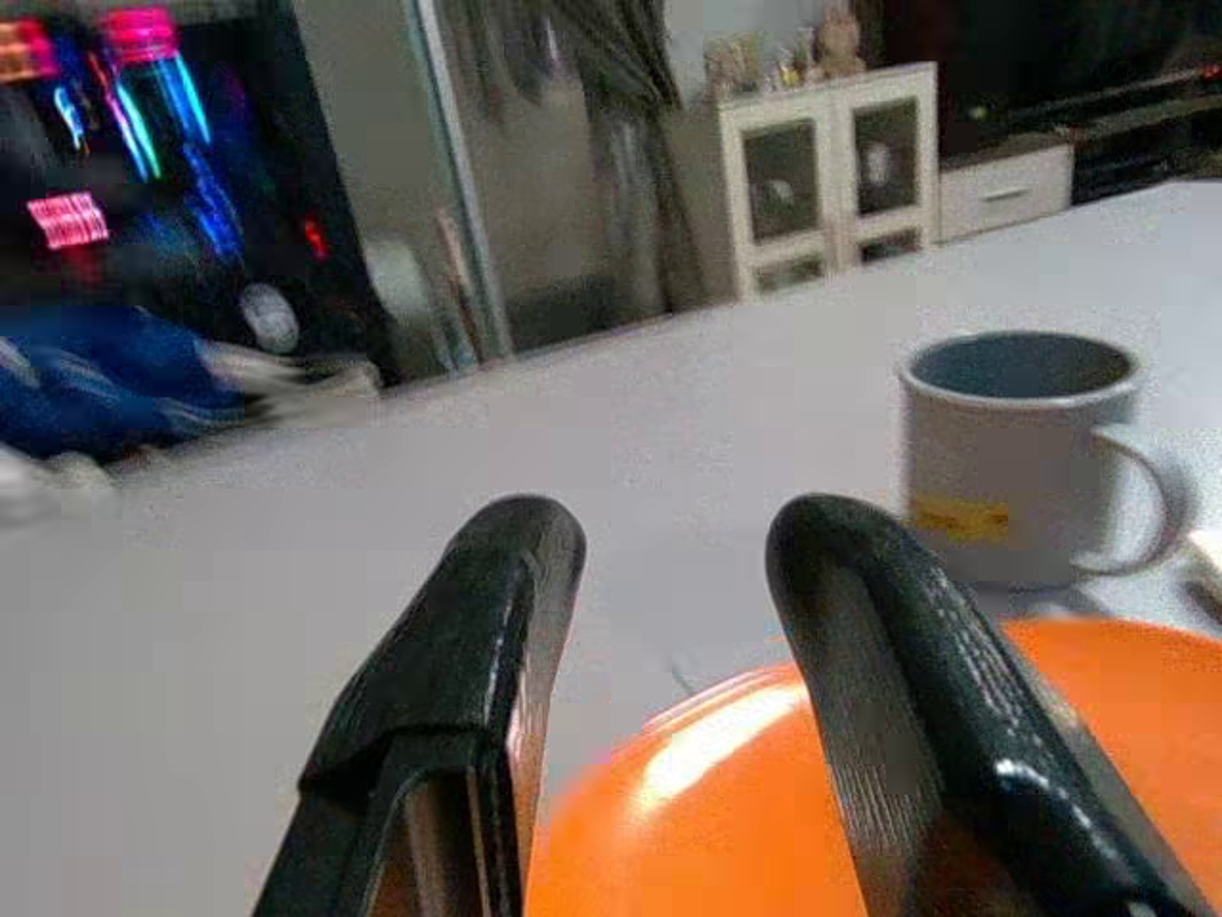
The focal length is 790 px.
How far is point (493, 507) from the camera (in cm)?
9.5
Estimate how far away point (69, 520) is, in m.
0.498
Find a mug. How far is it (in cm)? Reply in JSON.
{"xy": [1020, 434], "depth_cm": 26.6}
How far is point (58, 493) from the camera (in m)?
0.554
